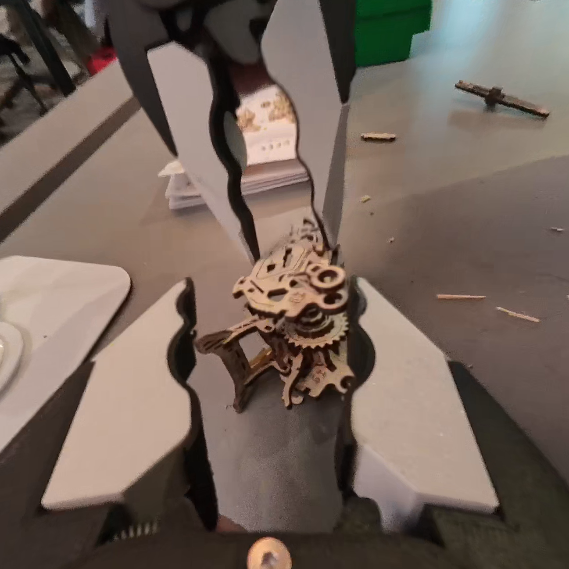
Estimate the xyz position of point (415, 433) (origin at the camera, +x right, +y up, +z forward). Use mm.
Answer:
(26, -31, 70)

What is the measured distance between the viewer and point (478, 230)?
0.257 m

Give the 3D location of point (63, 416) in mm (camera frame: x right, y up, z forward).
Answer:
(-47, -28, 71)

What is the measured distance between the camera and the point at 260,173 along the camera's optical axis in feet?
1.084

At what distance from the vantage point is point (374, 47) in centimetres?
46.0

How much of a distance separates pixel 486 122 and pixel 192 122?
0.300m

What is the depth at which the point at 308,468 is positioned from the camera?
16.6cm

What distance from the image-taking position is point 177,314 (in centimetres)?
10.7

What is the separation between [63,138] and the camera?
19.78 inches

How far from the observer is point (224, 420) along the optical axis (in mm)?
190

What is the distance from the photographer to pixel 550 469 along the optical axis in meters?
0.064

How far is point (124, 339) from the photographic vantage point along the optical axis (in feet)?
0.312

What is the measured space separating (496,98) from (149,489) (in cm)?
42.1

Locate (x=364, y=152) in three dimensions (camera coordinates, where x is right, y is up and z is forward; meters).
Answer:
(0.073, 0.121, 0.349)
